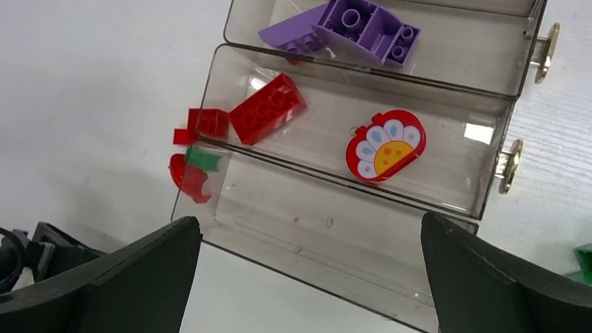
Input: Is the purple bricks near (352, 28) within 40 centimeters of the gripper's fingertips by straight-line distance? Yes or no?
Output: yes
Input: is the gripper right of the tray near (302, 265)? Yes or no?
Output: yes
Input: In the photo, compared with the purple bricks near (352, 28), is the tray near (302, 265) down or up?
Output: down
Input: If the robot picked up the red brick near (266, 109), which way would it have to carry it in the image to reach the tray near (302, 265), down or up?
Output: down
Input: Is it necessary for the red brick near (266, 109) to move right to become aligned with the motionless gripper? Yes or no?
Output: yes
